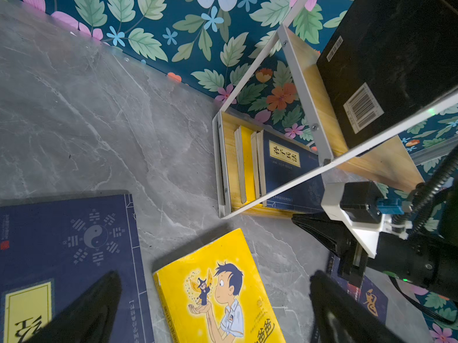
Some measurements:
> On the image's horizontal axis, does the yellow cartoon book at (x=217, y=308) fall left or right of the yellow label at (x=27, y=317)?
Right.
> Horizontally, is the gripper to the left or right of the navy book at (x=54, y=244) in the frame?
Right.
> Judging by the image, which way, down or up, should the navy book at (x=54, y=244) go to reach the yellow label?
Down.
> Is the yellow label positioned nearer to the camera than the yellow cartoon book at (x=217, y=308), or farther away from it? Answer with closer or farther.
Closer.
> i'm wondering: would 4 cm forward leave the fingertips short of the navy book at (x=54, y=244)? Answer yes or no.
Yes.
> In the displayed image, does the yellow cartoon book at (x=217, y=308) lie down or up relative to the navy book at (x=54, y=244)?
Down.
